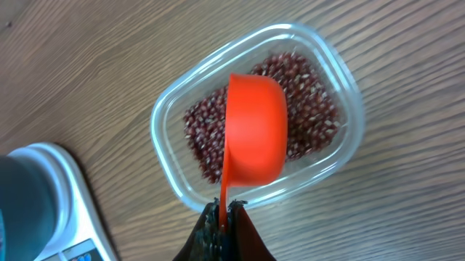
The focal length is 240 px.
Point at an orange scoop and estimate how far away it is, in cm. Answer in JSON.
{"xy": [256, 136], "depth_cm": 10.6}
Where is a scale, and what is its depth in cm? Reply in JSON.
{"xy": [80, 242], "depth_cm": 31.6}
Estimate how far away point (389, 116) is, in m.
0.21
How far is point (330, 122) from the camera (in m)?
0.19
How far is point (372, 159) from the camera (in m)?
0.21
